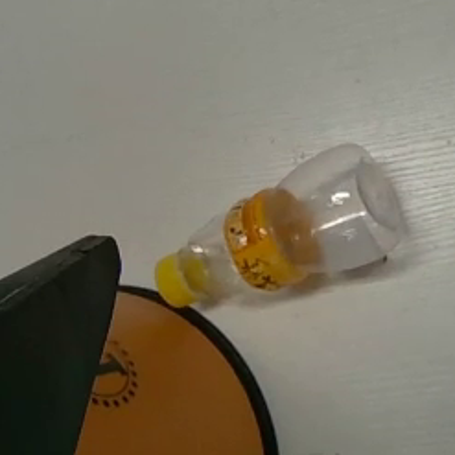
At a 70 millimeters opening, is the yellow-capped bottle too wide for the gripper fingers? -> Nope.
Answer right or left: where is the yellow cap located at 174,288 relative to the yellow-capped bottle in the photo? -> Left.
